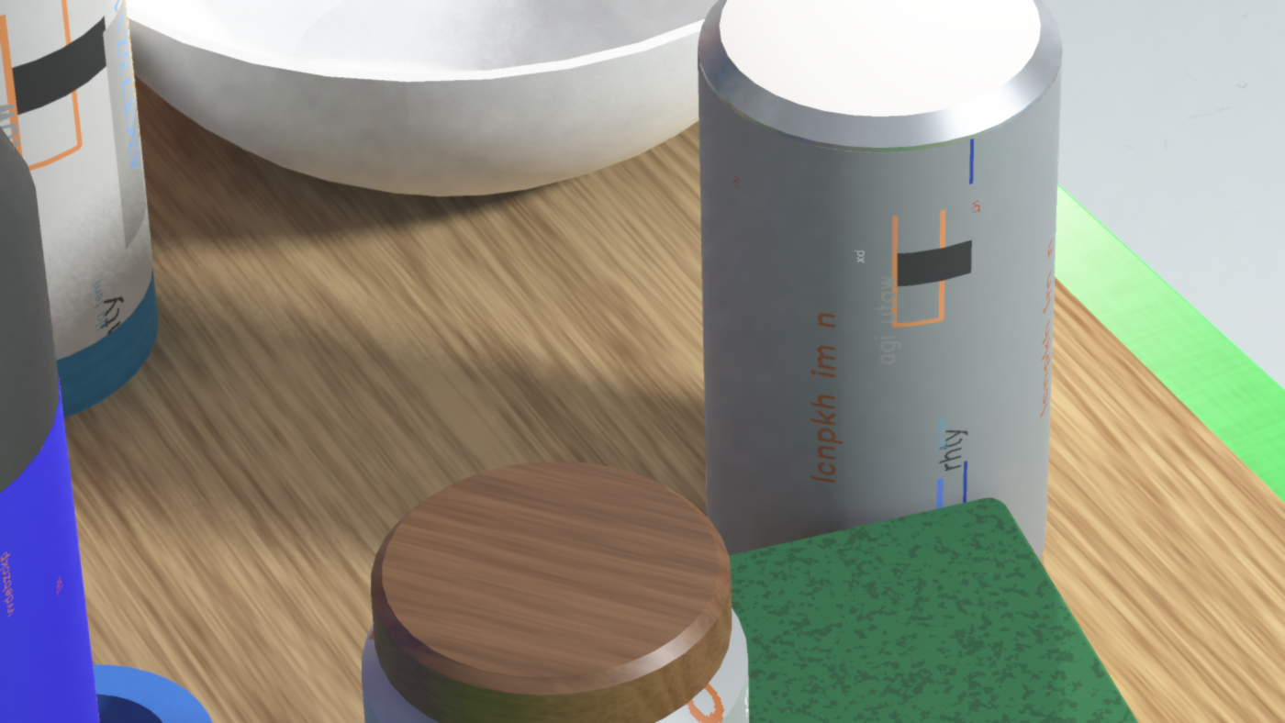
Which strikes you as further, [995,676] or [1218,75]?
[1218,75]

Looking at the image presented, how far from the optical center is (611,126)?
1.03 m

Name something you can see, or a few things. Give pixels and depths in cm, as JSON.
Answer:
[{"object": "can", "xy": [876, 261], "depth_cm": 90.0}]

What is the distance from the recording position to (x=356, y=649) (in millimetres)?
962

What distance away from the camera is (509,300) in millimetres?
1050

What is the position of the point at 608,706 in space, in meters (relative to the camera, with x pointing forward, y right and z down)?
(0.803, -0.005, 0.055)

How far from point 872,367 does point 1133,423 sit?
113 millimetres

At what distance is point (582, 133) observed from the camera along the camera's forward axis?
3.369 feet

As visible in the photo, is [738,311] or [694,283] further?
[694,283]

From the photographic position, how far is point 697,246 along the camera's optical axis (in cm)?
106.3

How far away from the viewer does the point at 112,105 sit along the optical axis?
99.4 centimetres

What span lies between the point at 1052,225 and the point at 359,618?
6.16 inches

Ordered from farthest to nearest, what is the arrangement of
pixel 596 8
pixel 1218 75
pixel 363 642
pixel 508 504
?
pixel 1218 75, pixel 596 8, pixel 363 642, pixel 508 504

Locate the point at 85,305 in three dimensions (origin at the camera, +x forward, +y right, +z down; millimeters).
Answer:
(1010, -112, -11)

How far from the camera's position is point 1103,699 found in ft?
2.92

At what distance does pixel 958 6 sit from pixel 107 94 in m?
0.18

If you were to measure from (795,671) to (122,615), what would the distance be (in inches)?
5.79

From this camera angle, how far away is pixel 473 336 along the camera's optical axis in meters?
1.04
